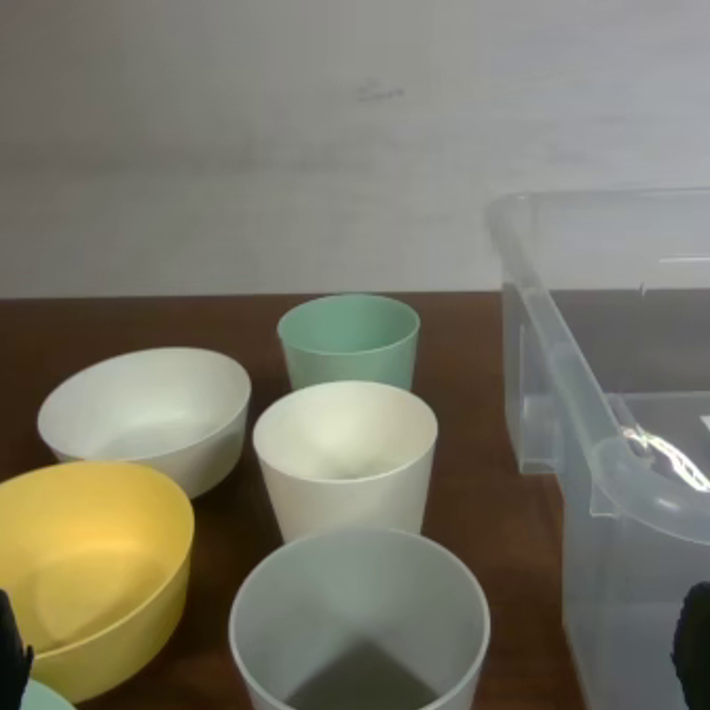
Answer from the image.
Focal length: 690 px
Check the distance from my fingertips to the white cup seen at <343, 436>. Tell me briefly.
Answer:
Approximately 0.236m.
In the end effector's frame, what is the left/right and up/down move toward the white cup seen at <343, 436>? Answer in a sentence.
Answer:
Shift 0.007m left and 0.097m down.
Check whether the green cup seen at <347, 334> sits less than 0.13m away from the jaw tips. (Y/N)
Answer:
N
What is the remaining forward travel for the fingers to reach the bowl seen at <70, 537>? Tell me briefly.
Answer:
The bowl seen at <70, 537>: 0.202m.
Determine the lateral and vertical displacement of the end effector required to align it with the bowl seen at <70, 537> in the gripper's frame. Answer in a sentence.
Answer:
It's 0.144m left and 0.148m down in the gripper's frame.
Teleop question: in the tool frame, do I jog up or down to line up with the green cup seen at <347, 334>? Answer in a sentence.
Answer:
Move down.
